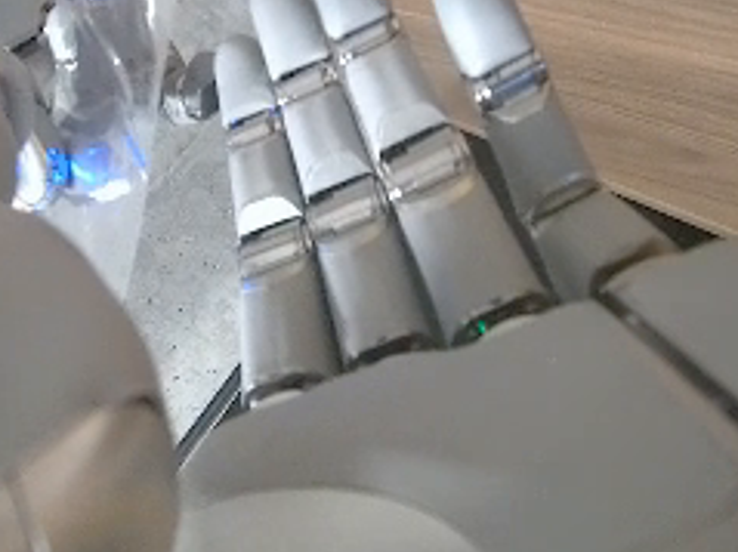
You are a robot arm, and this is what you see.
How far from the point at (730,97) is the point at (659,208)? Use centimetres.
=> 18.1 centimetres
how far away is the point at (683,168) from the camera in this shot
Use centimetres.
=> 46.6 centimetres
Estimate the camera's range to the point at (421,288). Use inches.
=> 4.3 inches
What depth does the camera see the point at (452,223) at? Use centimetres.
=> 10.7 centimetres
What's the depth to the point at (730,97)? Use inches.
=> 14.5 inches
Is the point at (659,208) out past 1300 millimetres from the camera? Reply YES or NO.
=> NO
